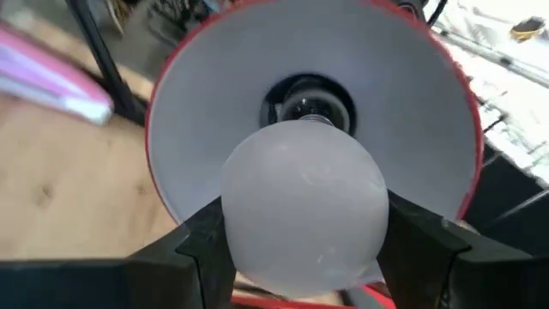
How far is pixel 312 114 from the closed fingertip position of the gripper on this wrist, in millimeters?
59

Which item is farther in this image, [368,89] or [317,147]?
[368,89]

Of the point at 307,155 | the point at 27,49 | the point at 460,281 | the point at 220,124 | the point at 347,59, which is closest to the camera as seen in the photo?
the point at 460,281

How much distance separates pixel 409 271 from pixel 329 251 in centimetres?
2.1

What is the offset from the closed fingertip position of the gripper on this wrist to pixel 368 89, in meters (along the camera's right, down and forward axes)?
(0.037, -0.052, 0.030)

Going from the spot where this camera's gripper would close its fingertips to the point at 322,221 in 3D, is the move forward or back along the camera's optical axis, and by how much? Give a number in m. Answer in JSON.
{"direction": "back", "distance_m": 0.032}

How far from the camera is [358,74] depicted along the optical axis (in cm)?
13.7

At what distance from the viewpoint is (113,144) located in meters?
0.48

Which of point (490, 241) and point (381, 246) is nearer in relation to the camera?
point (490, 241)

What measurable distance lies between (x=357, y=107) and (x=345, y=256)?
3.61 inches

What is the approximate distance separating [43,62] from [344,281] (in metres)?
0.53

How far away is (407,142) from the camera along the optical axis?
13.4 centimetres

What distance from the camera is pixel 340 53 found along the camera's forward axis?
13.3 centimetres

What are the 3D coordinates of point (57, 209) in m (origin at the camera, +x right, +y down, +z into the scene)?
(-0.269, 0.066, 0.339)

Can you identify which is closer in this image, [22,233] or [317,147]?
[317,147]

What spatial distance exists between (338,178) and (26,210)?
0.39 m

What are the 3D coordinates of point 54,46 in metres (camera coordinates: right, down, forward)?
(-0.440, -0.218, 0.547)

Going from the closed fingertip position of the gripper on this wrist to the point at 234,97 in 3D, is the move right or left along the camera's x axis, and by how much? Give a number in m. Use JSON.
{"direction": "left", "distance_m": 0.033}

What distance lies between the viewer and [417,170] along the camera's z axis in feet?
0.42

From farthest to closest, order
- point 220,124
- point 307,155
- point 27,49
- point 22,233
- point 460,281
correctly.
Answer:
point 27,49 > point 22,233 > point 220,124 > point 307,155 > point 460,281

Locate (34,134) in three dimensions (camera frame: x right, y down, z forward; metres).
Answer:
(-0.342, -0.030, 0.390)

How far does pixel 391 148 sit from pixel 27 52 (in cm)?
51.9

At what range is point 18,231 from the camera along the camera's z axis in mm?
296

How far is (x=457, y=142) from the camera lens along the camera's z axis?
0.382ft

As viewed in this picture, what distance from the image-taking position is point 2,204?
303mm

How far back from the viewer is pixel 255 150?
0.276 ft

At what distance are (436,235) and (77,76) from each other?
21.57 inches
